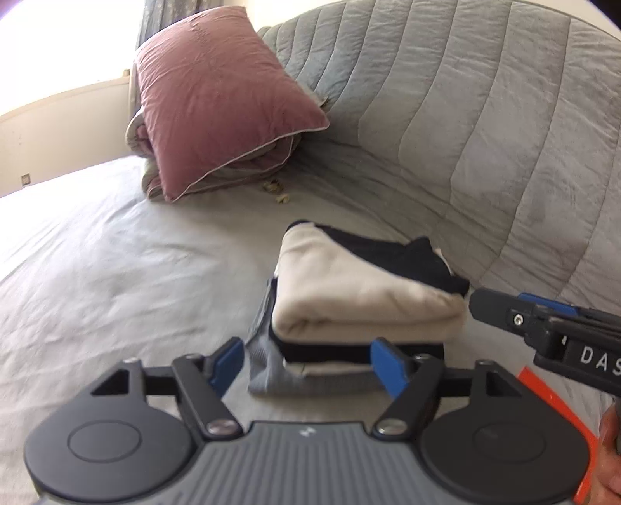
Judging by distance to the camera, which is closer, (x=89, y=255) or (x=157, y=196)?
(x=89, y=255)

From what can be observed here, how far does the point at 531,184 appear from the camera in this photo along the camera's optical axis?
359 mm

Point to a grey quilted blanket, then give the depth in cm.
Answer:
[485,117], 41.2 cm

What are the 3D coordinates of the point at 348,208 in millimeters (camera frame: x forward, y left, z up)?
(691, -100, 158)

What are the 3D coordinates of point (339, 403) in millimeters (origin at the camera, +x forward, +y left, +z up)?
(317, -38, -152)

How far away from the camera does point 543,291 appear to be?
37.2cm

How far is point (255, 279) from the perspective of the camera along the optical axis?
18.62 inches

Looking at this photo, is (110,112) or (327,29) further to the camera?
(110,112)

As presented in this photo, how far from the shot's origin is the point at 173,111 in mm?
524

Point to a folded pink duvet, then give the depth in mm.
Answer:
(217, 105), 516 mm

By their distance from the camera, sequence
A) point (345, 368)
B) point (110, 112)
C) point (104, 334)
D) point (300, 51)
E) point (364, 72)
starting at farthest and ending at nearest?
1. point (110, 112)
2. point (300, 51)
3. point (364, 72)
4. point (104, 334)
5. point (345, 368)

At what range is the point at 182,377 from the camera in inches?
3.39

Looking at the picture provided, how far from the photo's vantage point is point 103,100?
145.4cm

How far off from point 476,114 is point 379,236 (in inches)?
13.11

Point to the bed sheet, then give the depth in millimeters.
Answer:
(116, 272), 451 millimeters

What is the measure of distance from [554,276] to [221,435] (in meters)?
0.522

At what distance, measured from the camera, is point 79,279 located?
1.386 feet

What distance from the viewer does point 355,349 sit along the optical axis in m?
0.281

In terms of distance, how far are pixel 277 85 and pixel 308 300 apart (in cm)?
50.9

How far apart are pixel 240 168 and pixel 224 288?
1.530ft
